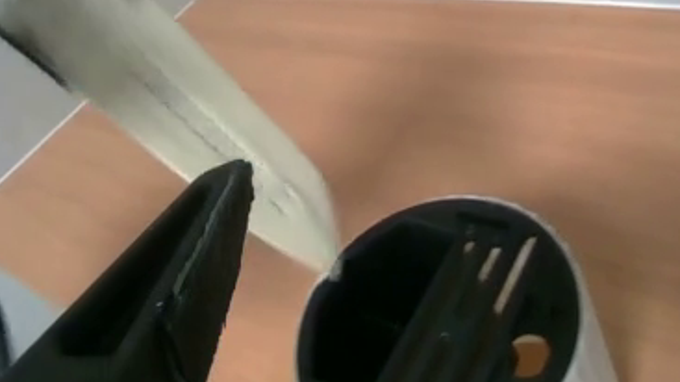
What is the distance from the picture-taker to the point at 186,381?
0.310 feet

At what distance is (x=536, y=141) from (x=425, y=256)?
346mm

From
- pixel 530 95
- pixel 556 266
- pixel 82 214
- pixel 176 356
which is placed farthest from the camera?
pixel 82 214

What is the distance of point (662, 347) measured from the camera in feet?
1.385

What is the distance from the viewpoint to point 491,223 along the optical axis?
30.8cm

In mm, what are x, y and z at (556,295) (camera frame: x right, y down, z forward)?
(99, 48, 266)

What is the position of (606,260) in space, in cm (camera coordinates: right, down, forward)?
(22.6, 5.9, 48.8)

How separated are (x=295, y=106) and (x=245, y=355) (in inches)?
15.33

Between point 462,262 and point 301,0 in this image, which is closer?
point 462,262

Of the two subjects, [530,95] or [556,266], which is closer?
[556,266]

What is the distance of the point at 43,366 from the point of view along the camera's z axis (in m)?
0.078

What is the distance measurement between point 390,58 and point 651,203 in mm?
439

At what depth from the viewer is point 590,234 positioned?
512 mm

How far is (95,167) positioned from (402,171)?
525 mm

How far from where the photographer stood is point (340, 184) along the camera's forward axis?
27.87 inches

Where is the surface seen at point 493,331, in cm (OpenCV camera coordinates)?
(7.0, 6.4, 27.0)

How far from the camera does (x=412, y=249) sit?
1.074 feet

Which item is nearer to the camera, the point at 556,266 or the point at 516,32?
the point at 556,266

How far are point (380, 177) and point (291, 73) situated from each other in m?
0.297

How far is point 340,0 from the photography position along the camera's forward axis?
99.0 centimetres

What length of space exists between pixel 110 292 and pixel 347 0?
37.40 inches

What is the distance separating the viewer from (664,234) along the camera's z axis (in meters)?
0.478

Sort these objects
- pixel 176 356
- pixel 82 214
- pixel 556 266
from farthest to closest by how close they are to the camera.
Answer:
pixel 82 214, pixel 556 266, pixel 176 356
